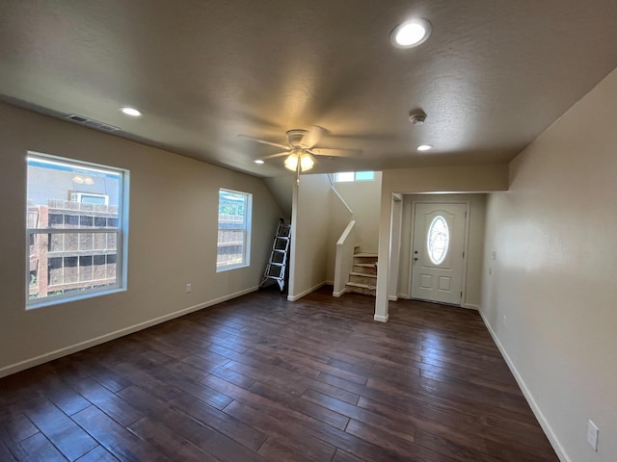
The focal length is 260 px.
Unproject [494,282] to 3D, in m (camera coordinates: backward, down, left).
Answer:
(-3.71, 0.74, -2.65)

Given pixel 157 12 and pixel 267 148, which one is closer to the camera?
pixel 157 12

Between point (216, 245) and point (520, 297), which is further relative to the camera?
point (216, 245)

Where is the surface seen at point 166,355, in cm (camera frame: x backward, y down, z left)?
(-276, 133, 151)

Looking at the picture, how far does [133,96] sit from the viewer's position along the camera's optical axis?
1944mm

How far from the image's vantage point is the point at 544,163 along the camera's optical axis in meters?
2.23

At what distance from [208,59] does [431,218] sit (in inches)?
189

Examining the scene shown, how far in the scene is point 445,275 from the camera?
199 inches

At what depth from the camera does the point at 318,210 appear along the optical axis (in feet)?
19.3

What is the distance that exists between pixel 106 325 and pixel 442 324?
452 cm

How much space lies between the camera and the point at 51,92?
77.5 inches

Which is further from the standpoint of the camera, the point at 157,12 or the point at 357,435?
the point at 357,435

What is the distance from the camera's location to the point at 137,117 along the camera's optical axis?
93.5 inches

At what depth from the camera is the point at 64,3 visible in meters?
1.10

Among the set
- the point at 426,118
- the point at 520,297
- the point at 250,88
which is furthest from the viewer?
the point at 520,297

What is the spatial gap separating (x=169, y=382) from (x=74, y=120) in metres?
2.66

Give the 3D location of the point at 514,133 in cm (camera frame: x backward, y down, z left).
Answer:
(-231, -87, -184)

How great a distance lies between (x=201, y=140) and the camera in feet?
9.66

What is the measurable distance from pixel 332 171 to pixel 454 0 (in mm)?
3330

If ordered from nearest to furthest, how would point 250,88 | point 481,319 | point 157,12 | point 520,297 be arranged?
point 157,12, point 250,88, point 520,297, point 481,319

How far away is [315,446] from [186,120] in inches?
110

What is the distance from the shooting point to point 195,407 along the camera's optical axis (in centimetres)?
201

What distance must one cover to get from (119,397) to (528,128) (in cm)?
404
